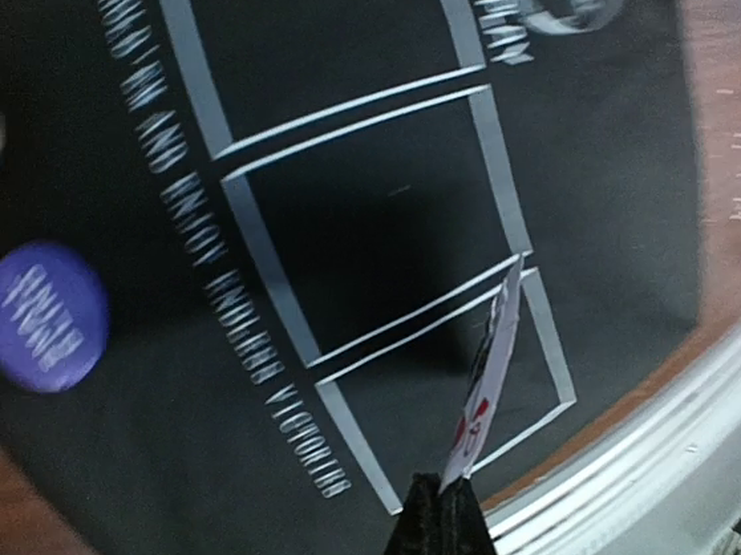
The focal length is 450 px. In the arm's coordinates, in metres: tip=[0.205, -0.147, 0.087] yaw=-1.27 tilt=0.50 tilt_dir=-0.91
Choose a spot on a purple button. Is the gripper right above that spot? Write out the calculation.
Purple button: pixel (55, 310)
Where the gripper would land: (351, 366)
Offset right in the image ≈ -0.099 m
Offset up in the image ≈ 0.036 m
Image right, in the arm's axes = (cos(yaw), sin(yaw)) = (cos(-1.27), sin(-1.27)) = (0.296, -0.955)
Image up, in the arm's axes = (-sin(yaw), cos(yaw)) = (0.955, 0.296)
Move = offset right * image right + offset up * image up = -0.099 * (0.296, -0.955) + 0.036 * (0.955, 0.296) = (0.005, 0.105) m
Target = tip + move = (0.205, -0.147) + (0.005, 0.105) = (0.210, -0.042) m
Distance to move = sqrt(0.005^2 + 0.105^2) = 0.105 m
Lined up (within 0.02 m)? 0.105 >= 0.02, so no
